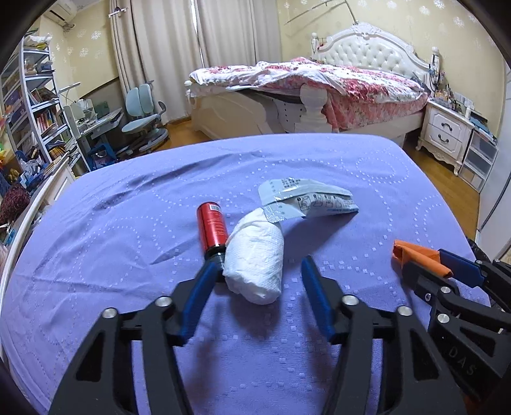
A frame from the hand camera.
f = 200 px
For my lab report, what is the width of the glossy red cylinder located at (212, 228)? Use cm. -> I'd put it at 2.3 cm.
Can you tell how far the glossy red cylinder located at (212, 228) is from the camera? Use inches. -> Its depth is about 5.9 in.
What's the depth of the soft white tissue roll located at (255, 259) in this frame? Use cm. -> Roughly 10.7 cm from the viewpoint.
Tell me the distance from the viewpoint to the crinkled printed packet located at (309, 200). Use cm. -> Estimated at 13.6 cm.
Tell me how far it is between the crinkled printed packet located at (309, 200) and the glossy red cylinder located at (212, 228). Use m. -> About 0.077 m, straight-line.
